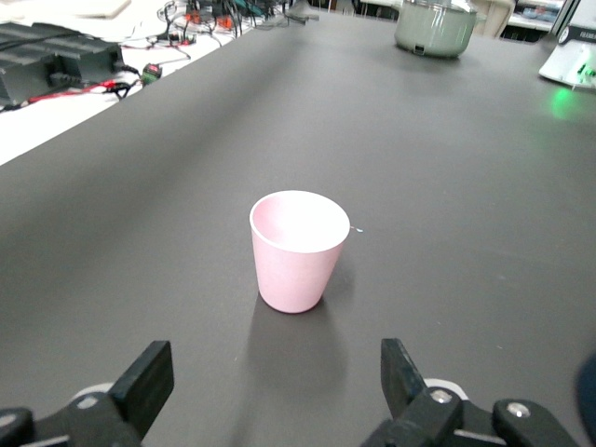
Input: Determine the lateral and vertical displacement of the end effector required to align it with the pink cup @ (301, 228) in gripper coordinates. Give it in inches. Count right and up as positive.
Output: +0.4, +1.9
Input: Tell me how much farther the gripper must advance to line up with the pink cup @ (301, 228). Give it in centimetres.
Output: 15.6
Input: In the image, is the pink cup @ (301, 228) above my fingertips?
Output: yes
